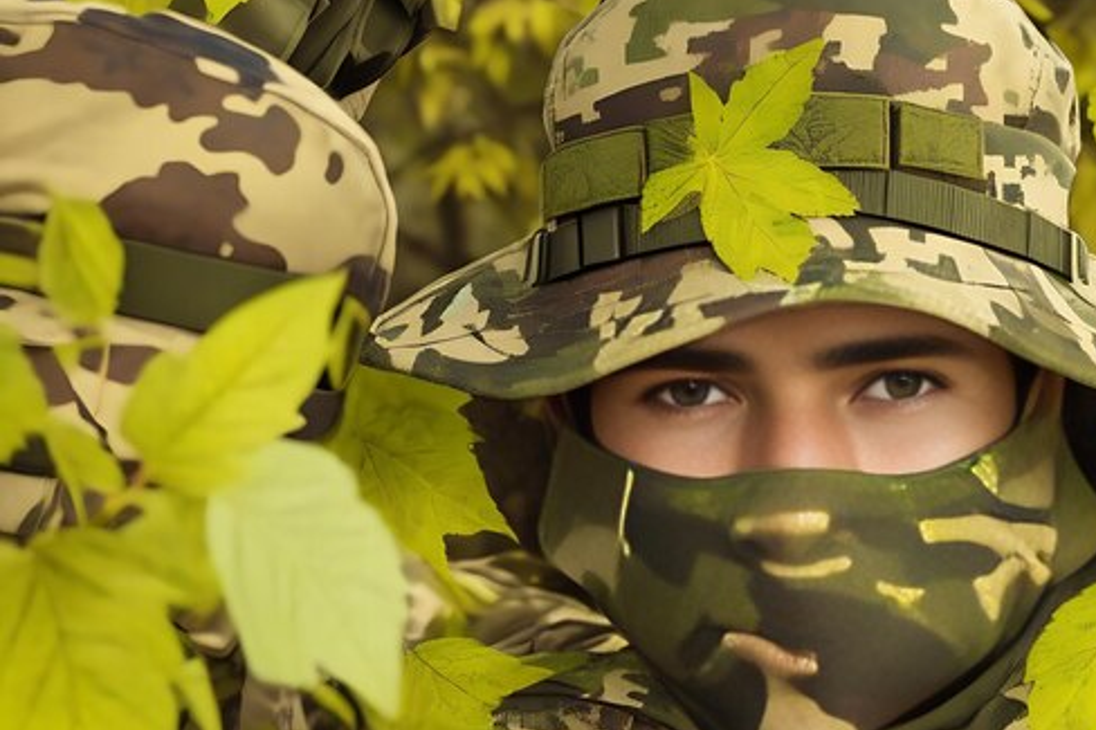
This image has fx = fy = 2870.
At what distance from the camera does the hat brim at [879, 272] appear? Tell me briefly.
That's 86.2 cm.
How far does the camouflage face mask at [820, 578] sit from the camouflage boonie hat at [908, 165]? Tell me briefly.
Around 13.1 cm.
